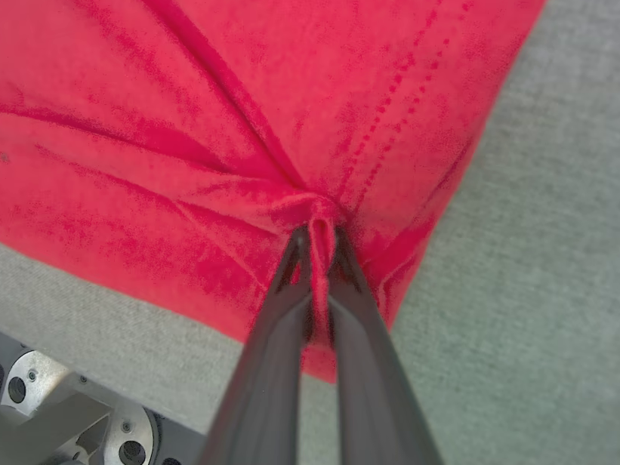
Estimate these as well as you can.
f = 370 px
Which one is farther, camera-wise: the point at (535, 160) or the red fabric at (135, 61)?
The red fabric at (135, 61) is further away.
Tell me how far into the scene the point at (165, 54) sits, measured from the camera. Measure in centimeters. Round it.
10 cm.
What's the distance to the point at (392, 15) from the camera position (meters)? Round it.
0.09 m from the camera.
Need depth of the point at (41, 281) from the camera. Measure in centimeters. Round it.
The point at (41, 281) sits about 13 cm away.
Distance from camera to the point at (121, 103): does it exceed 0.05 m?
yep
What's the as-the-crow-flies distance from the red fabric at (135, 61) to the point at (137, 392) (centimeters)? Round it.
That's roughly 11 cm.
